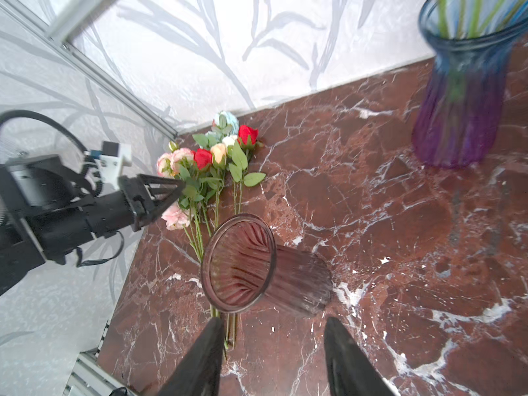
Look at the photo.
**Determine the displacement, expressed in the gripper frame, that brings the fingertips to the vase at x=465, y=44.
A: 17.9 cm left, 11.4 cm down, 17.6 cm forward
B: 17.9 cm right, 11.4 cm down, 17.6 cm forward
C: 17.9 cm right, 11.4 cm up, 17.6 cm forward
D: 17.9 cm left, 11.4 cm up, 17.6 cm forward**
C

